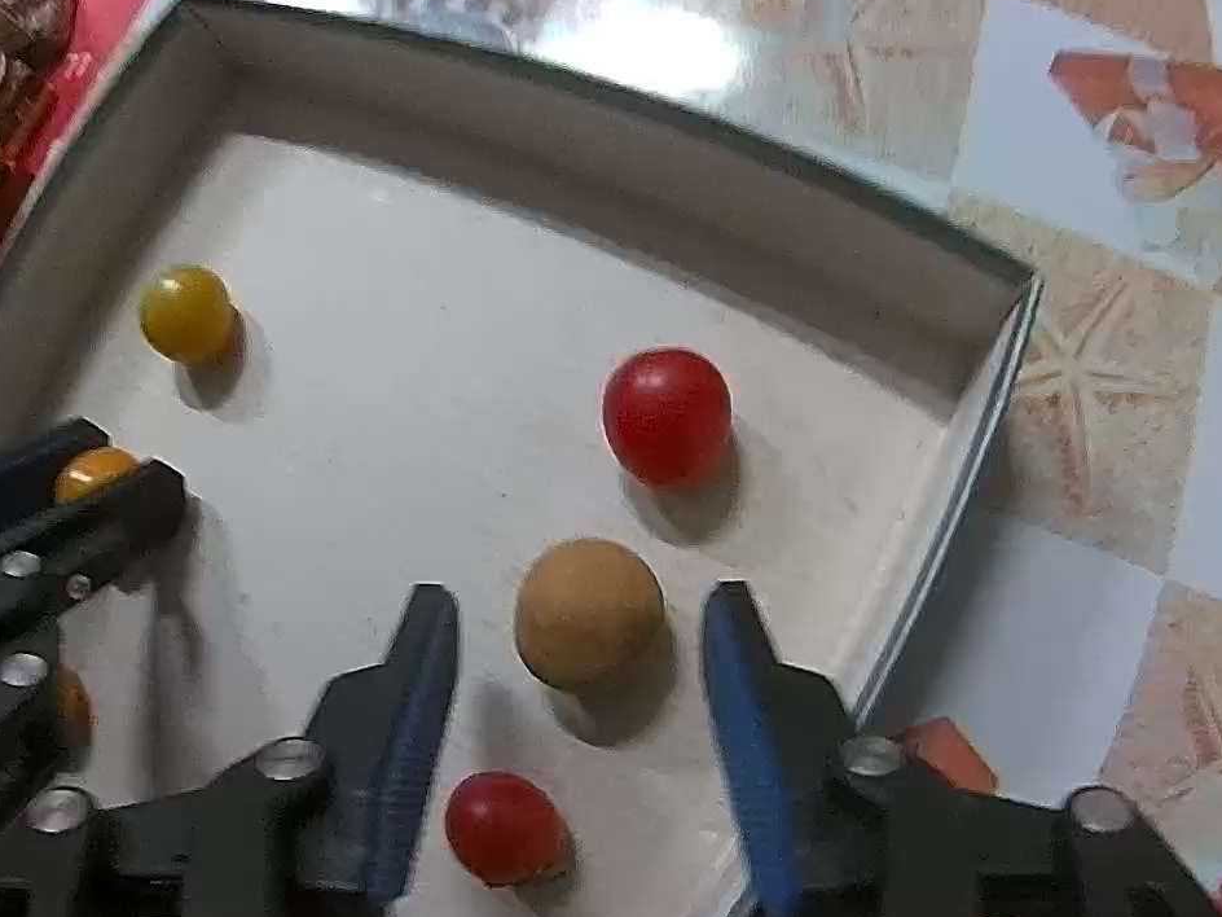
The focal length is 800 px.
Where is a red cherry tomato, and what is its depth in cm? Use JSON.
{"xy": [663, 403], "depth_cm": 12.9}
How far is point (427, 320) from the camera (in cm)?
16.4
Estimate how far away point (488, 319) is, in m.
0.16
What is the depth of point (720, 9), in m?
0.17
